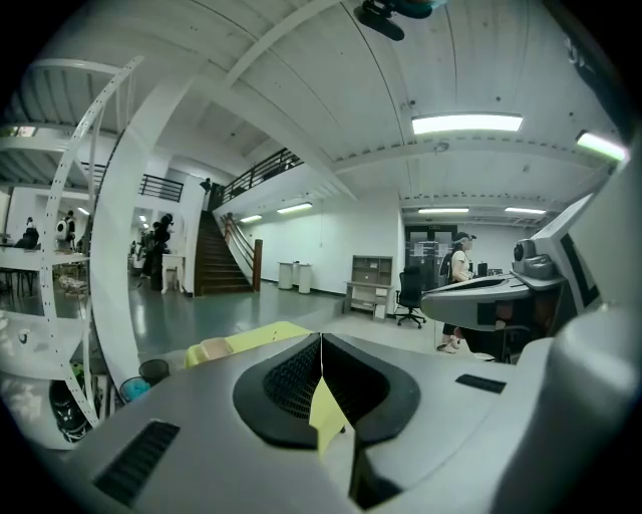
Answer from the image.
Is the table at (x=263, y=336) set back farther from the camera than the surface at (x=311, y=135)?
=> no
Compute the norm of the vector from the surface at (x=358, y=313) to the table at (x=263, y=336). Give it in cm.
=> 280.9 cm
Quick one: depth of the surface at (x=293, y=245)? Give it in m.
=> 4.467 m
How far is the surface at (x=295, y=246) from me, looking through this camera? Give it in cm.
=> 442.7 cm
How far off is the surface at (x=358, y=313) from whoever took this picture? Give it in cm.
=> 319.1 cm
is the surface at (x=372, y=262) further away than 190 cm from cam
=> yes
